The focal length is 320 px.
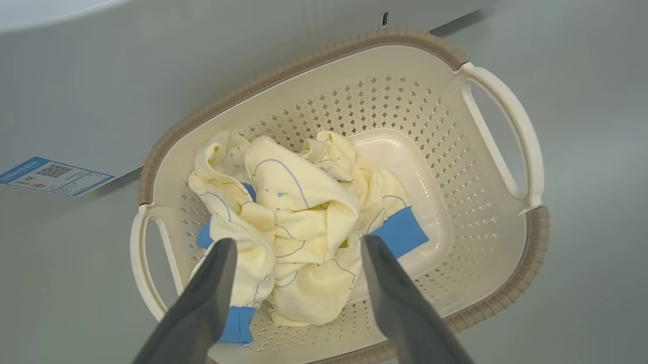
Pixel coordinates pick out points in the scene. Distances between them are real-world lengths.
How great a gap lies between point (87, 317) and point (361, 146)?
16.90 inches

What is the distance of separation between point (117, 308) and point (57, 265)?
0.12m

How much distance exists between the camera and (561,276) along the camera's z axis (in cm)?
34.8

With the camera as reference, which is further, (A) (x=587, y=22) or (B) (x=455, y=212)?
(A) (x=587, y=22)

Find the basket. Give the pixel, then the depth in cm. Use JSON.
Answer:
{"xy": [397, 99], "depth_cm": 33.0}

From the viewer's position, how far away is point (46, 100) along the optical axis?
9.27 inches

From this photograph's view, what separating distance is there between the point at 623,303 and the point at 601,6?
1.113ft

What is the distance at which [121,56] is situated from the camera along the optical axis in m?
0.23

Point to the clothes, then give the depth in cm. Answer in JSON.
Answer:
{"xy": [279, 187], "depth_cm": 26.9}

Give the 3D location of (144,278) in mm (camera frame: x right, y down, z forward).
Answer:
(-137, 74, 228)

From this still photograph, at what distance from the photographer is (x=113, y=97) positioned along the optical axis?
26.5cm

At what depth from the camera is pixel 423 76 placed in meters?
0.29

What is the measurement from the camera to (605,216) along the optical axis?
0.36 metres

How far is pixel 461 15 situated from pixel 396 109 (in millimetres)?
142

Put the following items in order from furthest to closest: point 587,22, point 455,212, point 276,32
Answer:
1. point 587,22
2. point 455,212
3. point 276,32

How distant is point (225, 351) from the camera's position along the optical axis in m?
0.25

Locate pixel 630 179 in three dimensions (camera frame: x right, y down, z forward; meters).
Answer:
(0.327, -0.002, 0.362)

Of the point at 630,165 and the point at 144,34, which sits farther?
the point at 630,165

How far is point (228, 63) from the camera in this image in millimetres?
288
